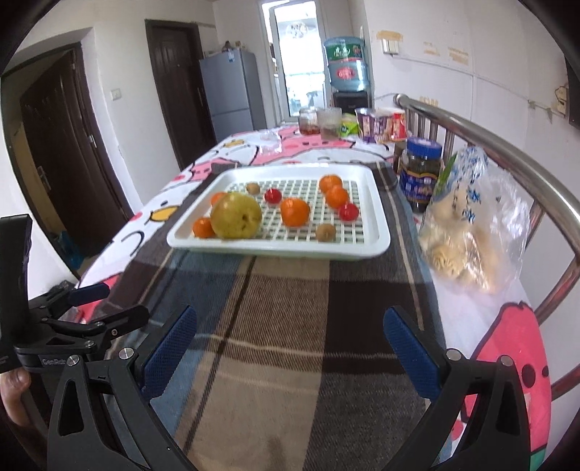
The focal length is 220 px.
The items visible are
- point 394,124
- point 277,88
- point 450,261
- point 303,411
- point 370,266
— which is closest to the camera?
point 303,411

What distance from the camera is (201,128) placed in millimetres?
2173

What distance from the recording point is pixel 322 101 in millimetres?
2670

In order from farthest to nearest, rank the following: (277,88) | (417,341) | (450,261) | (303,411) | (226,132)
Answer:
(277,88) > (226,132) > (450,261) > (303,411) > (417,341)

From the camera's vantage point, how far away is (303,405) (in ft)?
0.503

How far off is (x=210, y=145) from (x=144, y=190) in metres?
1.154

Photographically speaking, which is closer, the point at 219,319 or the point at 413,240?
the point at 219,319

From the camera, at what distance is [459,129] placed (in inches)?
15.81

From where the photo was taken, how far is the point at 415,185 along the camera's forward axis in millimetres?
314

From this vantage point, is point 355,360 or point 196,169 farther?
point 196,169

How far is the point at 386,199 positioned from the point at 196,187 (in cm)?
44.1

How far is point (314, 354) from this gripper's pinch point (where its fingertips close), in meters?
0.097

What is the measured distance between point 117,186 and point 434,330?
6.841 ft

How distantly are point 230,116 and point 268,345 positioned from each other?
2578 millimetres

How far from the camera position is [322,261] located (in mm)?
283

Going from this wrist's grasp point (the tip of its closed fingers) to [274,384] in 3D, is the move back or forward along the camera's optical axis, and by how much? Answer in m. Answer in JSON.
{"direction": "forward", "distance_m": 0.043}

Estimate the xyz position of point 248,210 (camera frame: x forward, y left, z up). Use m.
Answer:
(0.286, 0.052, 0.041)

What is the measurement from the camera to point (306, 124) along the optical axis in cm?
76.2

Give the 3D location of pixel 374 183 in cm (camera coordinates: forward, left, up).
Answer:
(35.6, -14.9, 10.1)

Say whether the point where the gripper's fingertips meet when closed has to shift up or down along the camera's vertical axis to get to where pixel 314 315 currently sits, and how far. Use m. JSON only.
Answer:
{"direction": "down", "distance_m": 0.041}

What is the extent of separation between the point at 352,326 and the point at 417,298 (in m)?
0.086

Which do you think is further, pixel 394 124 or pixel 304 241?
pixel 394 124

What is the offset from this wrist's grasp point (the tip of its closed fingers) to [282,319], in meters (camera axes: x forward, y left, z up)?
(0.097, 0.007, -0.045)

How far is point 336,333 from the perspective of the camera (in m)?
0.205

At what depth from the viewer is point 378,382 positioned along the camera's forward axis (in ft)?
0.519

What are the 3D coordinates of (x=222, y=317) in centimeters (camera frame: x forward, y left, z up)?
(23.5, 7.5, -8.5)

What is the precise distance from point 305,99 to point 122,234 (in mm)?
3096
